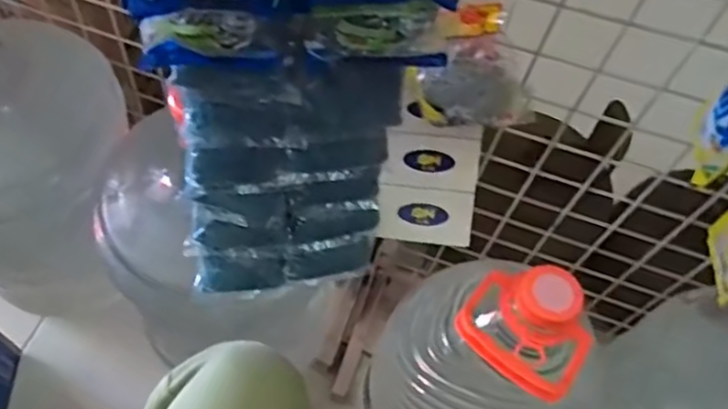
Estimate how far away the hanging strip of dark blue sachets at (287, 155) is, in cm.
51.6
